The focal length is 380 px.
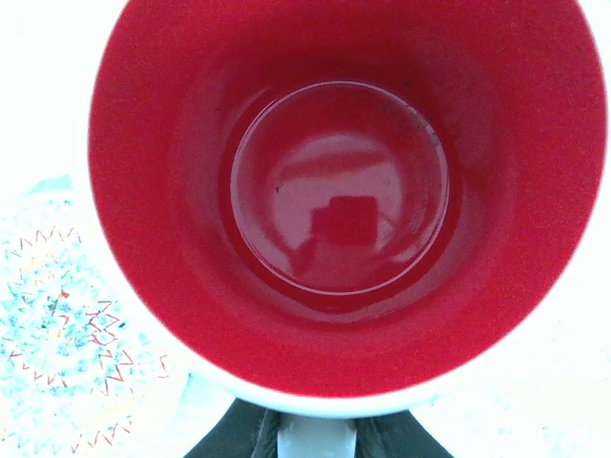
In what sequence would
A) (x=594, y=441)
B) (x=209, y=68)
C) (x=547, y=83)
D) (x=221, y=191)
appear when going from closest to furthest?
(x=547, y=83) < (x=209, y=68) < (x=221, y=191) < (x=594, y=441)

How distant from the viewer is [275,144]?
123 millimetres

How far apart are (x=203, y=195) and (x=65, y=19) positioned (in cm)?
11.9

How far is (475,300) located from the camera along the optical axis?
68 millimetres

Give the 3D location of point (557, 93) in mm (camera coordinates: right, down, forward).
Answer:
(43, -23, 64)

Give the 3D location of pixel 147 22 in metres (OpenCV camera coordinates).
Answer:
(-0.028, -0.036, 0.064)

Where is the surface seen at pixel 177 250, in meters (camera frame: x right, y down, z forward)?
(-0.027, 0.004, 0.077)

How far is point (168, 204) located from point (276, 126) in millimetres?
54

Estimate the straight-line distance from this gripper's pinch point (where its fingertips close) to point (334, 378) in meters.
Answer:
0.040

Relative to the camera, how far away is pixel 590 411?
0.443 feet

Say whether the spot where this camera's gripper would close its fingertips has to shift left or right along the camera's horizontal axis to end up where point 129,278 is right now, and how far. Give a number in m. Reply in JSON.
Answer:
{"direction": "left", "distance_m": 0.030}

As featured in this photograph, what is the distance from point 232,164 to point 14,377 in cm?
12.4

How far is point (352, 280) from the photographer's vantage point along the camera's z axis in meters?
0.117

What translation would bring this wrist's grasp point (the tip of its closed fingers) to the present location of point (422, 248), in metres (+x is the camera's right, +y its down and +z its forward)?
(0.032, -0.029, 0.019)

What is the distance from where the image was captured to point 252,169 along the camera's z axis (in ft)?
0.397

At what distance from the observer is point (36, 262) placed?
14.5 centimetres

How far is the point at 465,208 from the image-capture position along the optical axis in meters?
0.103

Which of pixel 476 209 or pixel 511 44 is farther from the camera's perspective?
pixel 476 209

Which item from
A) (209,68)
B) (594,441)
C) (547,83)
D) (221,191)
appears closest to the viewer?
(547,83)

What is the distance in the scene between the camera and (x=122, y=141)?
66mm

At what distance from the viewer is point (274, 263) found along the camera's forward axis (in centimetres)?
11.9

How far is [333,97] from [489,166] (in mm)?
55

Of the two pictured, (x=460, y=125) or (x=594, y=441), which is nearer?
(x=460, y=125)

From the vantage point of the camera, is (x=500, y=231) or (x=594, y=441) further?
(x=594, y=441)

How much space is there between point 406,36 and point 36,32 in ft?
0.508

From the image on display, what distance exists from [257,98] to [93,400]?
0.129 metres

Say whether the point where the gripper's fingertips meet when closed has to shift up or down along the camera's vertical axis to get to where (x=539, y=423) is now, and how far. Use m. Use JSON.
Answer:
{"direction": "down", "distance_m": 0.037}
